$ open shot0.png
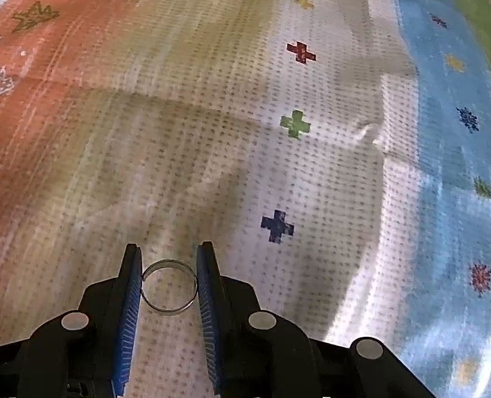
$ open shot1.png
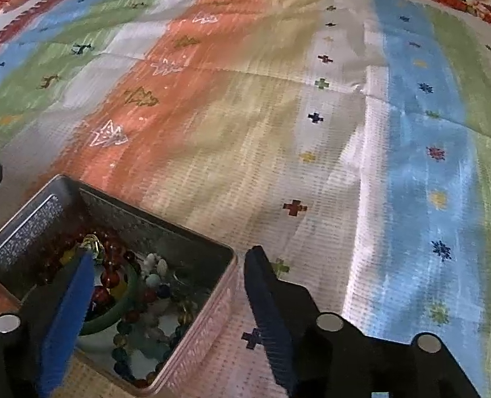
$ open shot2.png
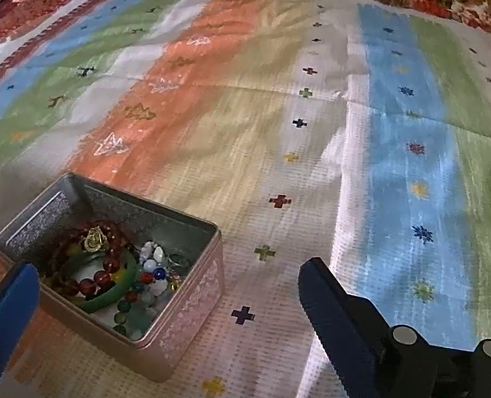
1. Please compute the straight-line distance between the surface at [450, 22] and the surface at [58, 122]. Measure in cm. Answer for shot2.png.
Close to 82 centimetres.
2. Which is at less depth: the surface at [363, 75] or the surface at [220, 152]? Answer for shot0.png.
Closer: the surface at [220, 152]
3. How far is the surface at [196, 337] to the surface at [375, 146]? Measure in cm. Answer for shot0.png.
They're about 14 centimetres apart.
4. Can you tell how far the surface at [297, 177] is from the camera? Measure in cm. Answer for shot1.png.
It's about 31 centimetres away.
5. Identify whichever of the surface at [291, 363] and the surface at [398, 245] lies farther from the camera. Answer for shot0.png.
That would be the surface at [398, 245].
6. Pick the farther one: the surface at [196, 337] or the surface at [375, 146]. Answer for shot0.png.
The surface at [375, 146] lies farther out.
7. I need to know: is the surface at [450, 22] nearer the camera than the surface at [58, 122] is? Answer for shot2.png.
No.
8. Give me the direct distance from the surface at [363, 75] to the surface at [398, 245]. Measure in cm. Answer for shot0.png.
About 11 centimetres apart.
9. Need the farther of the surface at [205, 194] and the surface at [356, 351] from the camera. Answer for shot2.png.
Looks like the surface at [205, 194].
